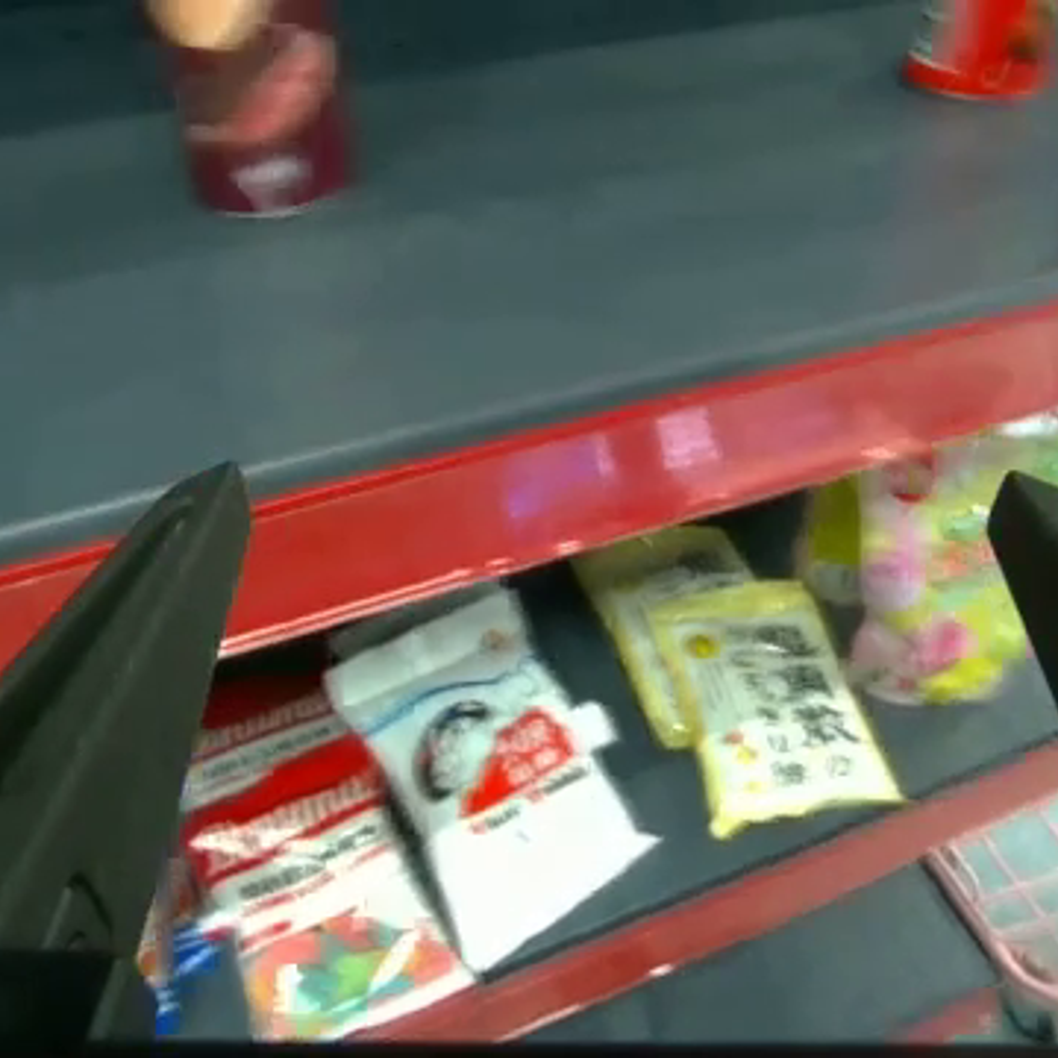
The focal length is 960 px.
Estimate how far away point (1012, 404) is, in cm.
33.8
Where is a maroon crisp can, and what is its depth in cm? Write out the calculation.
Location: (257, 83)
Edges: (181, 112), (339, 98)
Apparent size = sqrt((339 - 181)^2 + (112 - 98)^2) = 159 px
True size: about 5.9 cm
Distance from the camera = focal length * true size / apparent size = 960 * 5.9 / 159 = 35.6 cm
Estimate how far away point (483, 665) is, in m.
0.669
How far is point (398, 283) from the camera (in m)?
0.340
